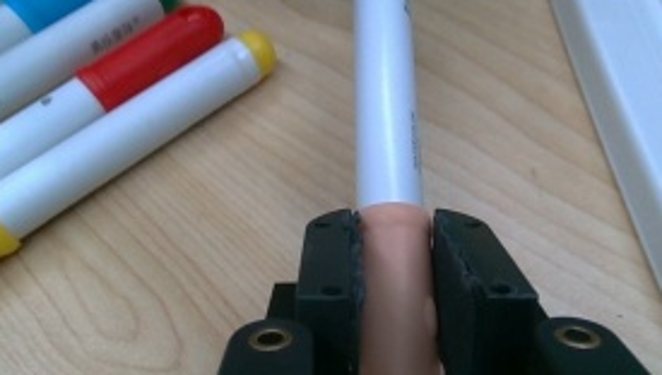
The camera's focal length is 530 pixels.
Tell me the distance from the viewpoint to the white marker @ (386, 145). 11.2 cm
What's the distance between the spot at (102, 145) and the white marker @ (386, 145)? 7.9 cm
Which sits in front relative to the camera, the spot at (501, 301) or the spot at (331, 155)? the spot at (501, 301)
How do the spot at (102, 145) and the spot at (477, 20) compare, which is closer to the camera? the spot at (102, 145)
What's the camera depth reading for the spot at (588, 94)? 16.3 cm
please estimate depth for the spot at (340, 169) 15.2 cm
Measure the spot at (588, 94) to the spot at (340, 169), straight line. 8.2 cm
